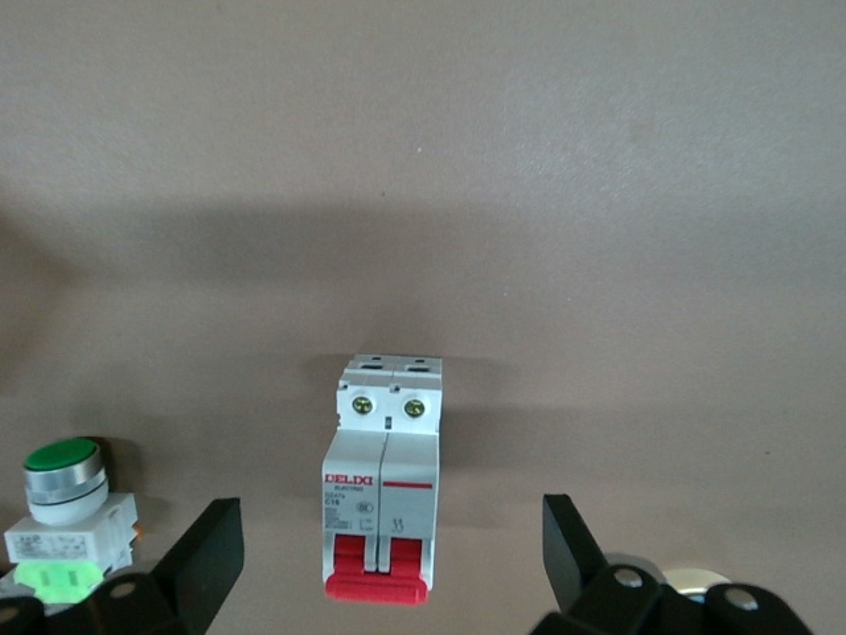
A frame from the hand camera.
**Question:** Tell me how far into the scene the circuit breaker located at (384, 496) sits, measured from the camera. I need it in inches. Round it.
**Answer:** 6 inches

